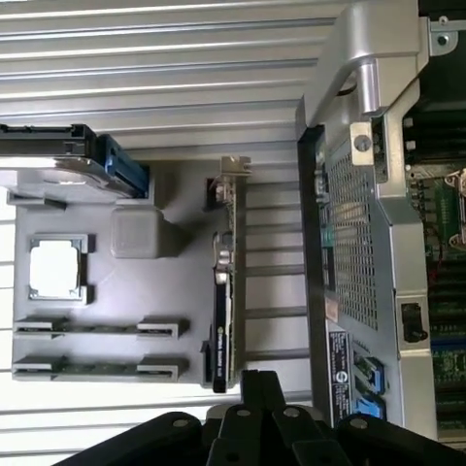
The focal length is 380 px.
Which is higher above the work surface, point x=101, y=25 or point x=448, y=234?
Point x=448, y=234.

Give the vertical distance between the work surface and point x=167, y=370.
Around 1.2 inches.

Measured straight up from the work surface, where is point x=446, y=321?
Around 0.9 inches.

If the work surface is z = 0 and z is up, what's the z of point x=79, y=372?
Around 1.0 inches.

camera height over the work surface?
Around 14.4 inches.

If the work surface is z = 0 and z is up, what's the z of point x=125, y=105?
Around 0.0 inches.

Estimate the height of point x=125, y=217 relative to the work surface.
Around 5.8 inches.

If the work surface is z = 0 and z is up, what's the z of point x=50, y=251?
Around 0.9 inches.

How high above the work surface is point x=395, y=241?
Around 6.8 inches.

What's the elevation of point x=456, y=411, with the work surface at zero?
Around 0.9 inches.

